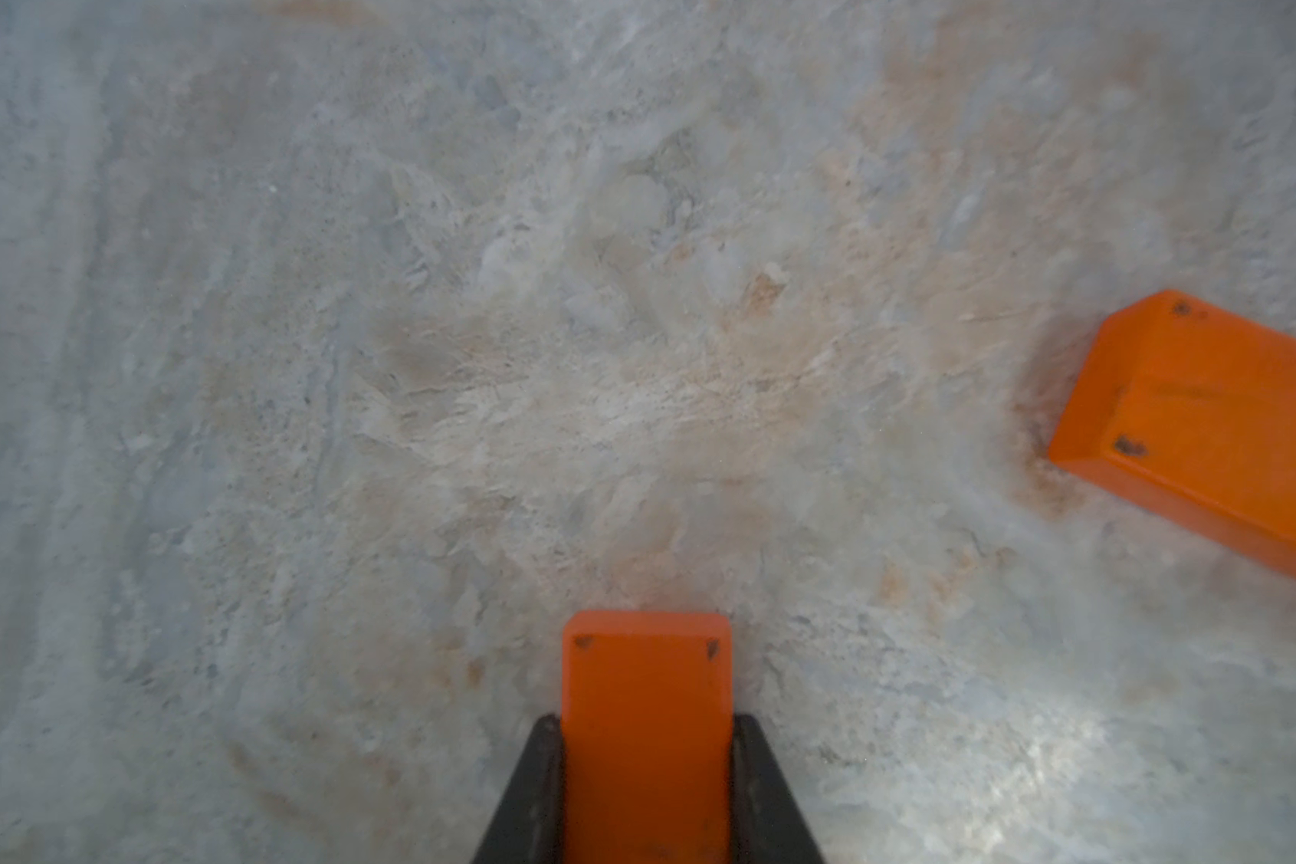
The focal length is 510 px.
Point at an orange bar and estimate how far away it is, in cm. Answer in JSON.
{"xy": [645, 665], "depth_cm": 8.6}
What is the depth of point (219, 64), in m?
0.123
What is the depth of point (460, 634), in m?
0.107
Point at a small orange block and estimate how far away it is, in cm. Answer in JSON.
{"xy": [1218, 423], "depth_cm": 8.4}
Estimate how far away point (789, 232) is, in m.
0.107
